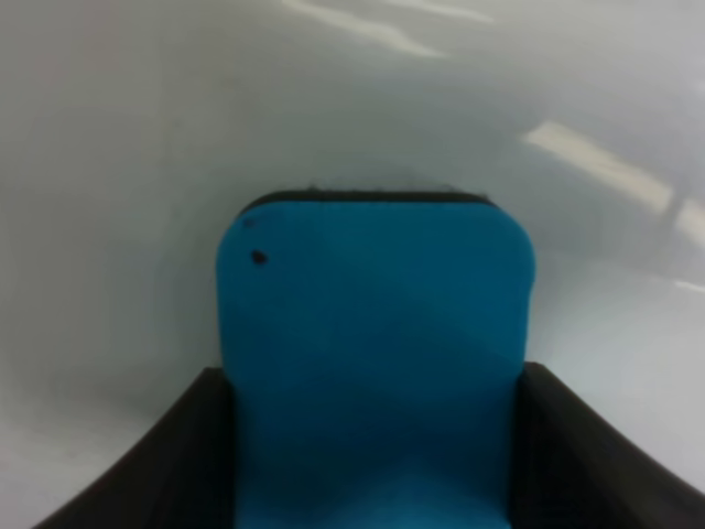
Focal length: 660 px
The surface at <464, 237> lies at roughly 123 mm from the camera.
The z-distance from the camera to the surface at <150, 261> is 137 mm.
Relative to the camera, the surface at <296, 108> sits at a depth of 131 mm.
